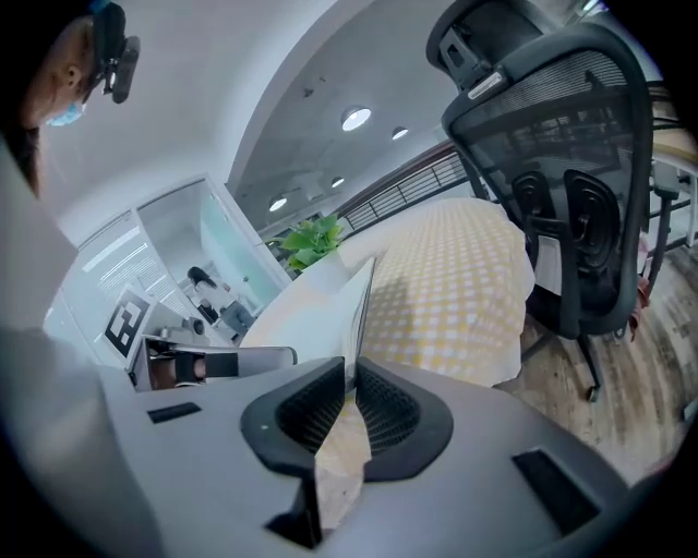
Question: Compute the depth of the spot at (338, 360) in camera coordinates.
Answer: About 10.0 centimeters.

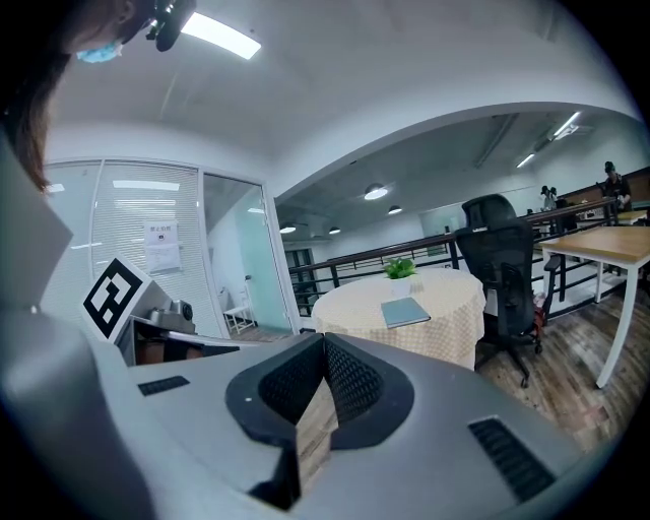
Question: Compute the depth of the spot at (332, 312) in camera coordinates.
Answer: About 75.8 centimeters.

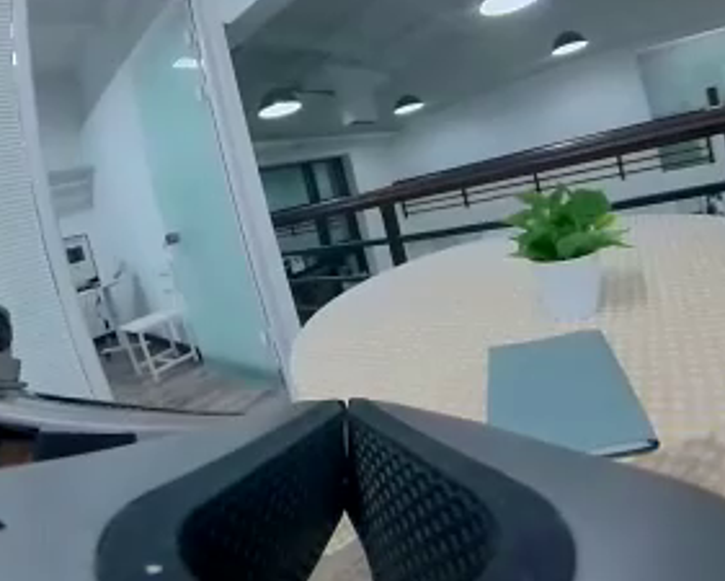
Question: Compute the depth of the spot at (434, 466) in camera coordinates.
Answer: About 8.1 centimeters.

